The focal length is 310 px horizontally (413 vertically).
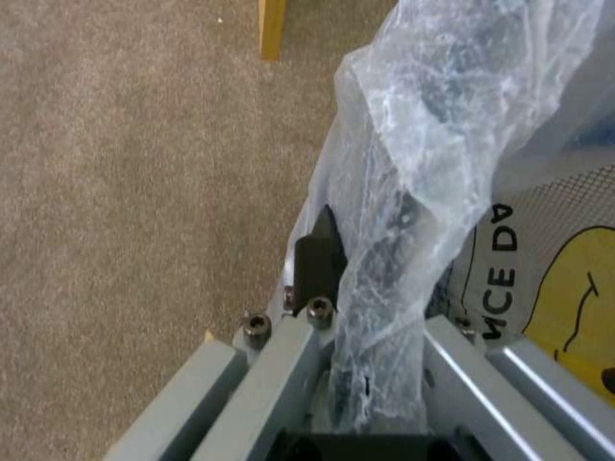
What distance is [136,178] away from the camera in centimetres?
36.6

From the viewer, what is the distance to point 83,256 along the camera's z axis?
0.33 m

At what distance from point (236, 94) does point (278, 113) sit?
0.06m

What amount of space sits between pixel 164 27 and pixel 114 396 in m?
0.35

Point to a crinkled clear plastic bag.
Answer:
[410, 129]

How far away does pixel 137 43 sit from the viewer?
410 mm

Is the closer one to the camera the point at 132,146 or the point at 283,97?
the point at 132,146

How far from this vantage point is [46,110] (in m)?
0.37

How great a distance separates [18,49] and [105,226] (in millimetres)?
211

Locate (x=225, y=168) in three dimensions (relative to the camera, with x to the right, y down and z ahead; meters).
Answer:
(-0.101, -0.061, 0.392)

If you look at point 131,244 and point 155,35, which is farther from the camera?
point 155,35

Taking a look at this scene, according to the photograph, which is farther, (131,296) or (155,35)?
(155,35)

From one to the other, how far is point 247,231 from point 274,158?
0.273 feet

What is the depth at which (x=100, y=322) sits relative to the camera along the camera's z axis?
32.2 centimetres

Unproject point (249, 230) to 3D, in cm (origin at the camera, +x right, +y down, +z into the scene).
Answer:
(-6.9, -0.2, 38.0)

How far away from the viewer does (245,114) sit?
41.5 centimetres

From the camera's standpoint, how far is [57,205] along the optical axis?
0.34m

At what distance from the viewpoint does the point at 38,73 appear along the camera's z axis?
37.5 cm
